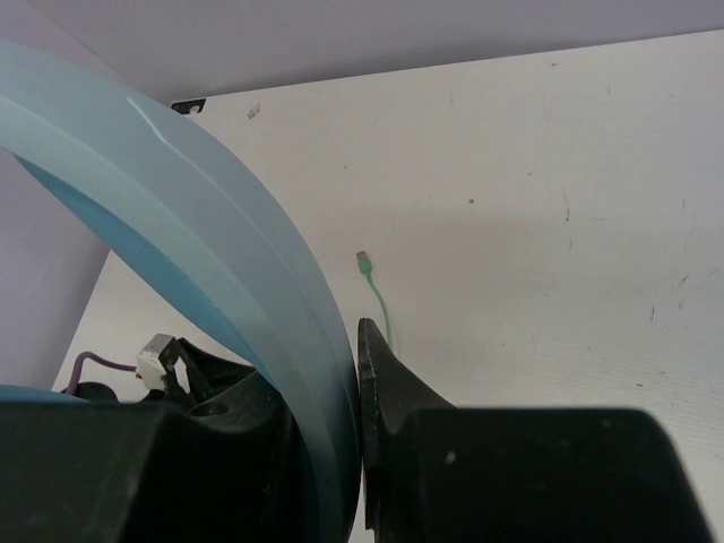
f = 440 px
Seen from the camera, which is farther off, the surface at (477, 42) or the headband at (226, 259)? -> The surface at (477, 42) is deeper.
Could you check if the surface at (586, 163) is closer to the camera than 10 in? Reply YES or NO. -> NO
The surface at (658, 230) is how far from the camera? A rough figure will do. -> Roughly 17 in.
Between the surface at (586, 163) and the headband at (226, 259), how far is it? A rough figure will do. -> It's about 21 in.
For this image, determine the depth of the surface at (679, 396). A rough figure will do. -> Maybe 15 in.
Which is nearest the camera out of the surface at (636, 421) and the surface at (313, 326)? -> Pretty sure it's the surface at (636, 421).
